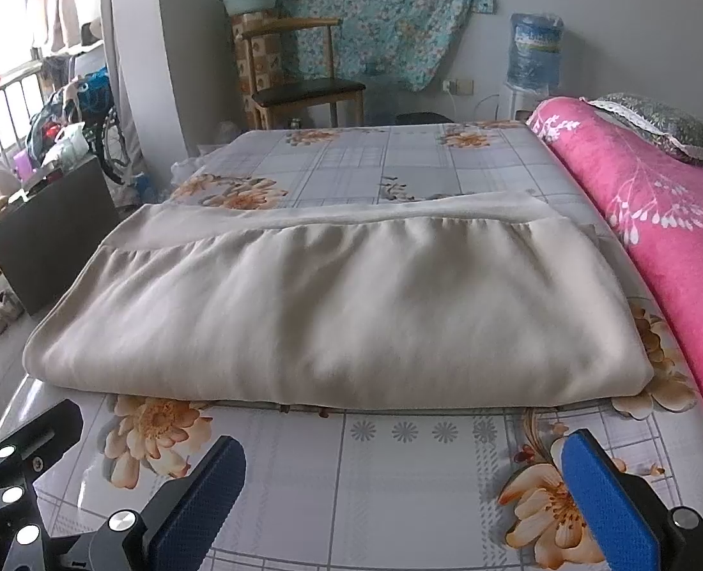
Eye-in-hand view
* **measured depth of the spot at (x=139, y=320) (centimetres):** 28.1
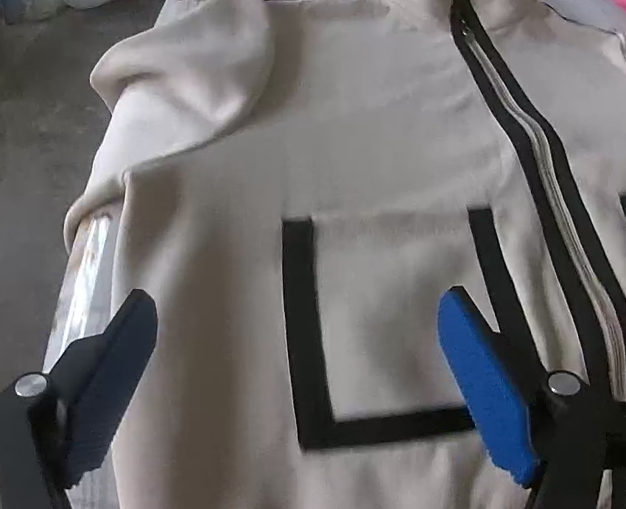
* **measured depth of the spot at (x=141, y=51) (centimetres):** 30.6
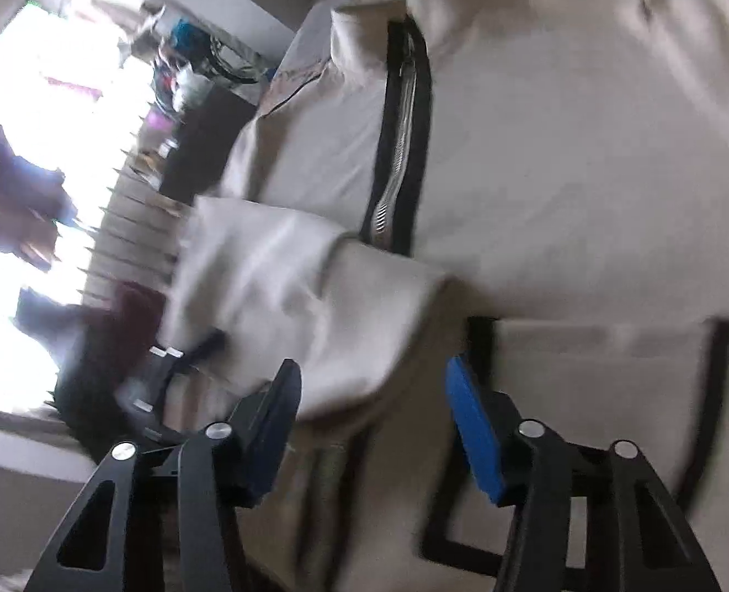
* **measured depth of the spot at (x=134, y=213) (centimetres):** 205.7
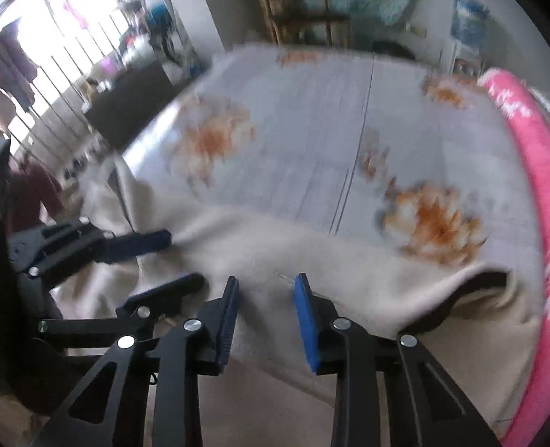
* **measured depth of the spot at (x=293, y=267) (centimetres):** 15.1
